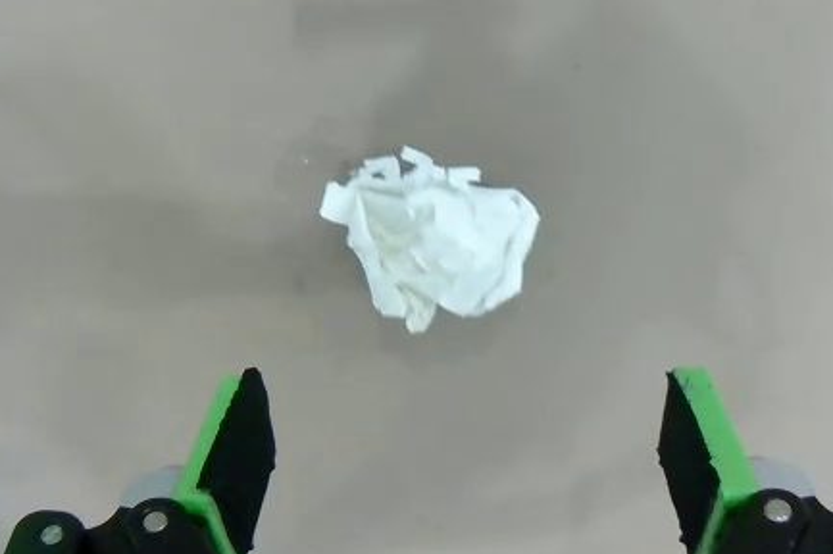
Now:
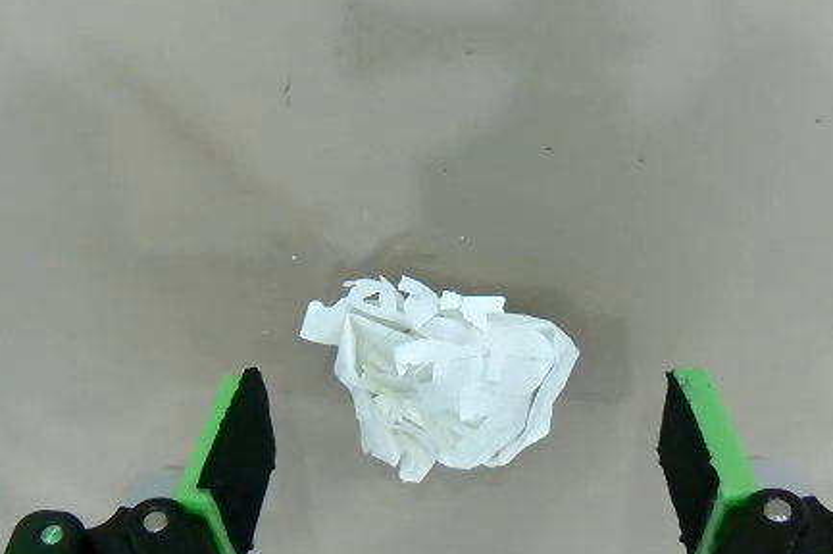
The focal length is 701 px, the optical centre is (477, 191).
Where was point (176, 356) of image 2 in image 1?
[201, 261]
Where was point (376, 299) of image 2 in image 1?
[381, 174]
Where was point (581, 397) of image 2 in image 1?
[542, 261]
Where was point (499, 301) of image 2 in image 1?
[475, 171]
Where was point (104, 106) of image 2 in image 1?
[140, 49]
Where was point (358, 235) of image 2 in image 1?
[357, 137]
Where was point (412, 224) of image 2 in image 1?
[400, 124]
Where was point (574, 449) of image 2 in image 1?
[540, 309]
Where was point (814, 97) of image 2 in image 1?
[704, 9]
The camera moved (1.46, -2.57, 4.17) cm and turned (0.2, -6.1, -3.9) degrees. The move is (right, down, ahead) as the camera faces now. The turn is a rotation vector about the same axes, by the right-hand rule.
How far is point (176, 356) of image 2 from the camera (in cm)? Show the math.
In image 1: (201, 261)
Lens distortion: too large to triangulate
Depth by eye ≈ 16.5 cm
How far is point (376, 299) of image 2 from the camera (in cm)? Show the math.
In image 1: (381, 174)
Lens distortion: small
Without the rotation = (381, 174) rotated by (-0.2, 6.1, 3.9) degrees = (457, 173)
Disparity in y = 173 − 299 = -126 px
Pixels from centre = 173 − 191 = -18 px
Depth = (focal length × move down − pixels from centre × move ahead) / disparity = (701 × (-2.57) − (-18) × 4.17) / (-126) = (-1801.57 − (-75.06)) / (-126) = -1726.51 / (-126) = 13.7 cm
